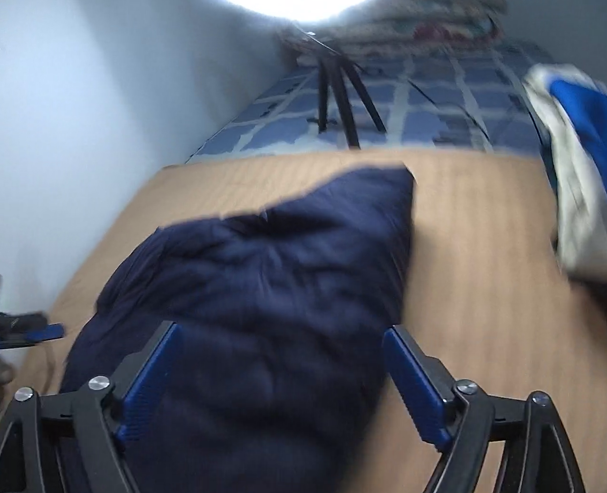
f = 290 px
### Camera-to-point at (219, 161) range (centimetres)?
52.5 centimetres

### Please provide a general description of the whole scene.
A dark piece of fabric lies on a tan surface, with the two jaws of a gripper visible in the foreground. Behind it, a bright light and a small black tripod stand in front of or upon a patterned cloth surface, with folded textiles at the back. A pale wall is on the left, and white and blue material is visible on the right.

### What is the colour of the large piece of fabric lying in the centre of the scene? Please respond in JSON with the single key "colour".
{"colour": "navy blue"}

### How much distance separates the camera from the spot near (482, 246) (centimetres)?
23.2 centimetres

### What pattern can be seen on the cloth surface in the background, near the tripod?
The cloth has a blue pattern crossed by paler lines that resembles a check.

